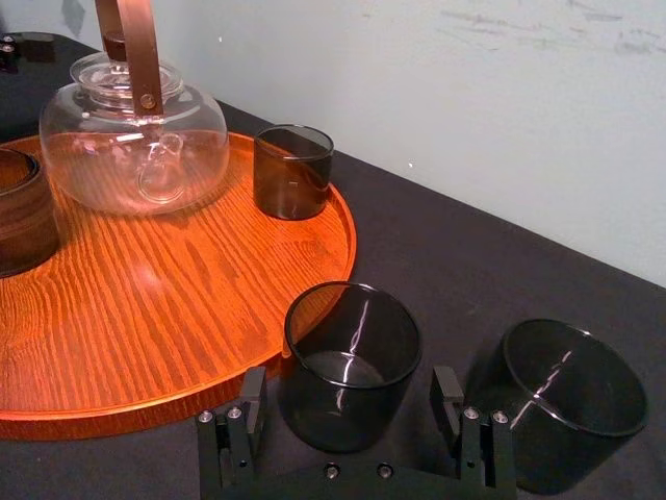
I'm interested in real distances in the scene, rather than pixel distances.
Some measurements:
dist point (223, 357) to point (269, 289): 6.4 cm
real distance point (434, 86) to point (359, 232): 17.0 cm
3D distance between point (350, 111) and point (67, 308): 34.5 cm
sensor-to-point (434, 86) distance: 40.1 cm
